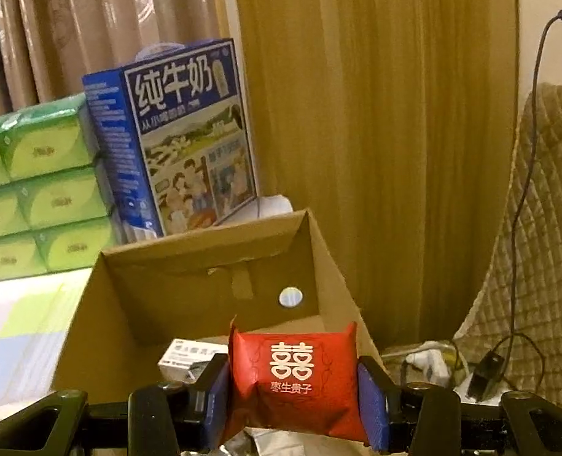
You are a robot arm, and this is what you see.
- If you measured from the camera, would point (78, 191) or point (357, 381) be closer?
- Point (357, 381).
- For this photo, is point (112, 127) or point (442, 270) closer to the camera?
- Point (112, 127).
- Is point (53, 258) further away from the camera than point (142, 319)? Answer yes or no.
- Yes.
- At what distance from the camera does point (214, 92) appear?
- 67.0 centimeters.
